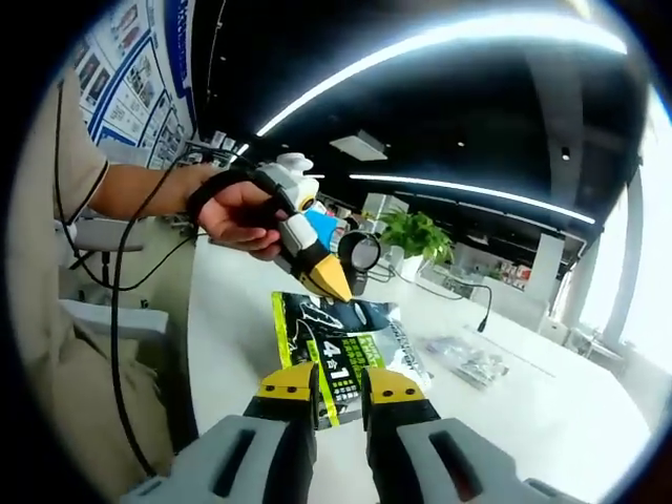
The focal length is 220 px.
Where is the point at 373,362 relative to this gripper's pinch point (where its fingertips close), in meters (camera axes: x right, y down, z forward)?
(0.010, 0.039, 0.057)

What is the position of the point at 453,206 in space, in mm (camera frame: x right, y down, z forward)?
(2502, -1264, 4853)

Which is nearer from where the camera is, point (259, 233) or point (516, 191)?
point (259, 233)

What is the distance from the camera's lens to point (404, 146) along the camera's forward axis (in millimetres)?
3591

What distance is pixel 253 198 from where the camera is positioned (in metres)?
0.21

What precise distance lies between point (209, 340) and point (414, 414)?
18.3 cm

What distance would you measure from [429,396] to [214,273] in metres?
0.34

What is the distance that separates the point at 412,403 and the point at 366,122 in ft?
13.07

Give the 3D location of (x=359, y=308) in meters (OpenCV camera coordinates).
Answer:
(0.011, 0.051, 0.225)

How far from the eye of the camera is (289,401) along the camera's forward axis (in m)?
0.07

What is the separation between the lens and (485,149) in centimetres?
252.8

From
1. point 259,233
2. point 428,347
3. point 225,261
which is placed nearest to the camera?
point 259,233

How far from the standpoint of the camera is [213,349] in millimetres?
157

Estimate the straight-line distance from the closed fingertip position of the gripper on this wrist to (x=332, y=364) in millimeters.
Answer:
50

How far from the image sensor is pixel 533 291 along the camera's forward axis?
369.0 cm

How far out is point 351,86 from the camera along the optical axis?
7.953 feet

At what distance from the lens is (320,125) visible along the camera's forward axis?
3.86 m

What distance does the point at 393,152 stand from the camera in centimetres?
398.0

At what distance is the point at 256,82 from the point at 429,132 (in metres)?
3.01

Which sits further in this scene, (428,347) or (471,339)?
(471,339)

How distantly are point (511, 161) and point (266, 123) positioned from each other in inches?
192.37

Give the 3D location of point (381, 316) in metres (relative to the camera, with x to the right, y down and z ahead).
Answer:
(0.035, 0.063, 0.235)

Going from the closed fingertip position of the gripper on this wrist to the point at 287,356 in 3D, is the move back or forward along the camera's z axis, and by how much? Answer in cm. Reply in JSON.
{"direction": "forward", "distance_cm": 2.3}

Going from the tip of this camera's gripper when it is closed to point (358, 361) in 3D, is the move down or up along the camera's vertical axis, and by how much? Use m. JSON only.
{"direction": "down", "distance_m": 0.033}

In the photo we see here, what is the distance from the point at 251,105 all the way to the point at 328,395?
507.5 centimetres

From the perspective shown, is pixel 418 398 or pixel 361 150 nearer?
pixel 418 398

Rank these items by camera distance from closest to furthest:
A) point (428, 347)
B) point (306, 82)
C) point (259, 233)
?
point (259, 233), point (428, 347), point (306, 82)
